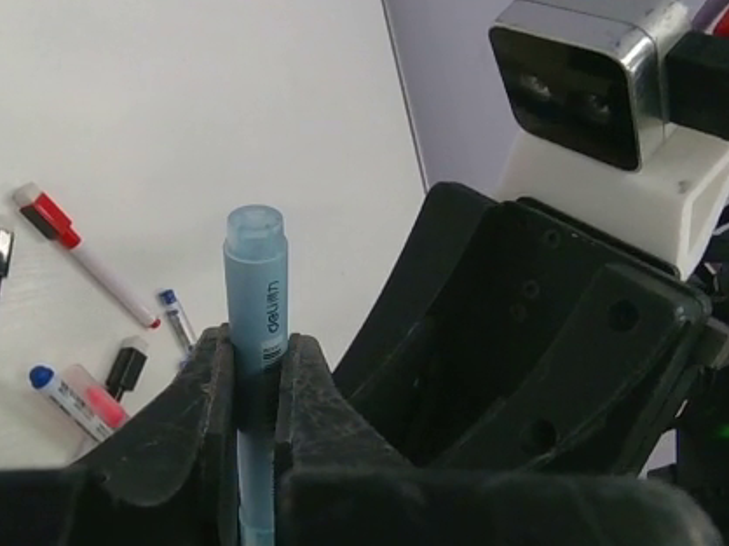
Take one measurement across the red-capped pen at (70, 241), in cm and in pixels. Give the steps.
Real size ≈ 11.1 cm
Edges: (19, 190), (156, 326)
Size in pixels = √((156 − 19)² + (326 − 190)²) = 193 px
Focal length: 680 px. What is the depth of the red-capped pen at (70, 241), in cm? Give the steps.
Distance = focal length × real size / size in pixels = 680 × 11.1 / 193 = 39.1 cm
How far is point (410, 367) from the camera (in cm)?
18.9
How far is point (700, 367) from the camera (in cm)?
16.7
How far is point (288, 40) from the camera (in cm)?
58.6
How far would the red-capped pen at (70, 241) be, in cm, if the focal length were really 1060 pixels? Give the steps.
Distance = focal length × real size / size in pixels = 1060 × 11.1 / 193 = 61.0 cm
